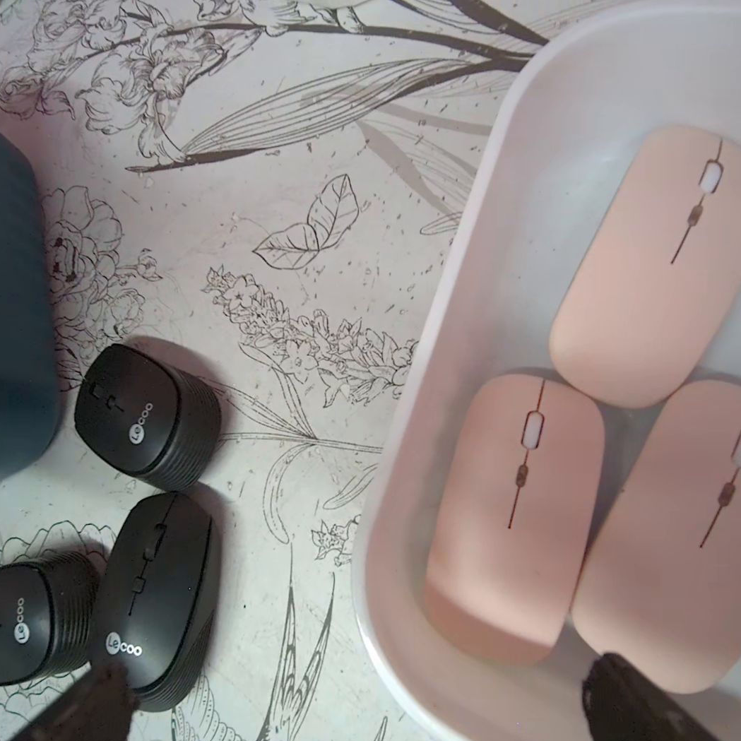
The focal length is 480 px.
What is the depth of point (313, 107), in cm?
28.0
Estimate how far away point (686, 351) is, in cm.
18.5
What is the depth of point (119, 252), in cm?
30.4
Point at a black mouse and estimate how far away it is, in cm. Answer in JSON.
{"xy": [159, 585], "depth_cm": 22.7}
